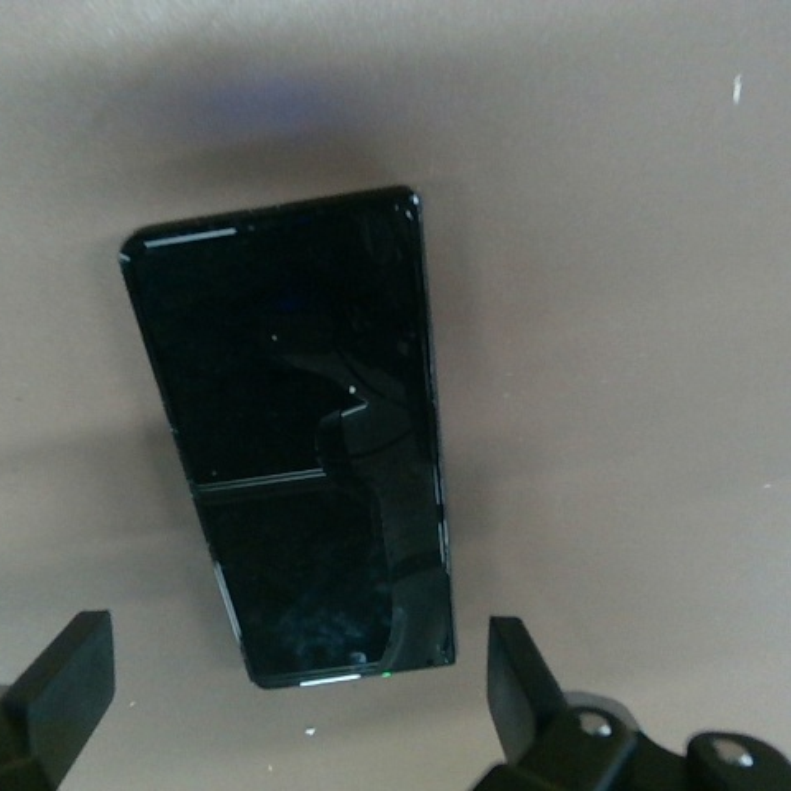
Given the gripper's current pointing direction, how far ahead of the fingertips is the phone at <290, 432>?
0.9 cm.

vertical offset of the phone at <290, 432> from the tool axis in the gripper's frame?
5.0 cm up.

